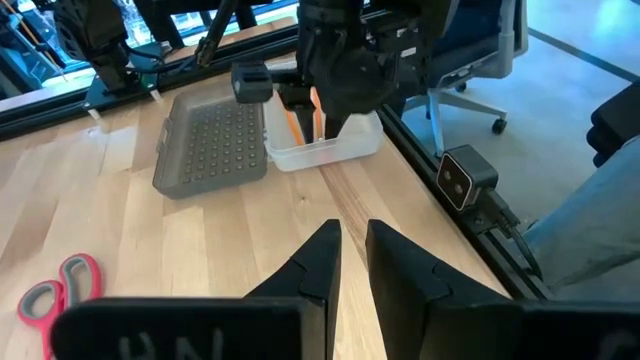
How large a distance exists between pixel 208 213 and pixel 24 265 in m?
0.21

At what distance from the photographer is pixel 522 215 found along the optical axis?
120.2 centimetres

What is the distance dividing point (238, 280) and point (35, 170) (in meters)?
0.40

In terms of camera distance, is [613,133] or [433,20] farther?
[613,133]

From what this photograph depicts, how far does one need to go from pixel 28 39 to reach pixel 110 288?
2.38 meters

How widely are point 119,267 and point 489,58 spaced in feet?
4.39

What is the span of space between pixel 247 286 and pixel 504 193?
4.170ft

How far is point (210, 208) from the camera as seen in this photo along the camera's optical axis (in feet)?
1.22

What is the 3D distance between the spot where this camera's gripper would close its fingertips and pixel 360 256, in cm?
19.9

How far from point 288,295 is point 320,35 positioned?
0.27 m

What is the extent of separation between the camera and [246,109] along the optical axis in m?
0.49

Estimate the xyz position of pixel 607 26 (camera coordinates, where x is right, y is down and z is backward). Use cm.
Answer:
(179.3, -98.7, -202.2)

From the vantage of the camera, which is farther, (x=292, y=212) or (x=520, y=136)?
(x=520, y=136)

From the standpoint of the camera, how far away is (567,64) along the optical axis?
71.94 inches

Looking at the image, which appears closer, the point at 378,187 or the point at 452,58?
the point at 378,187

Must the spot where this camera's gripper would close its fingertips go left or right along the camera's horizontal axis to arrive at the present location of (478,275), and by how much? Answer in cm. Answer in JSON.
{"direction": "right", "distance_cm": 12.2}

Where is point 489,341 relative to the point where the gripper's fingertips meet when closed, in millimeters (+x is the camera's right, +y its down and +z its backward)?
(12, 1, 68)

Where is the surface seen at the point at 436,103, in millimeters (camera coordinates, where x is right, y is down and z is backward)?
(503, -353, -1430)

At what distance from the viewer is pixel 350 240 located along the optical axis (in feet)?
1.03

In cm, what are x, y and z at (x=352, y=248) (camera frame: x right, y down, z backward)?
(2.8, 6.2, -30.8)

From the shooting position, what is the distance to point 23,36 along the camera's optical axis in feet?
6.06

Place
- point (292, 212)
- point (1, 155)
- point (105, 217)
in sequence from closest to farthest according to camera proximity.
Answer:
point (292, 212) < point (105, 217) < point (1, 155)

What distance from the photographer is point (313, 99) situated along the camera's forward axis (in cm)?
34.7

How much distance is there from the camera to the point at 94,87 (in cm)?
57.2

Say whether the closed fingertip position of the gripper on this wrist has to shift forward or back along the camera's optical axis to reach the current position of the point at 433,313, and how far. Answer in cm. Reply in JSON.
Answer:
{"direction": "back", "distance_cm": 5.2}

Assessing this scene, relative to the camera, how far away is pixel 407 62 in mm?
684

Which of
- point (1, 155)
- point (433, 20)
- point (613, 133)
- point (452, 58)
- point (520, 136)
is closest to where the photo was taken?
point (433, 20)
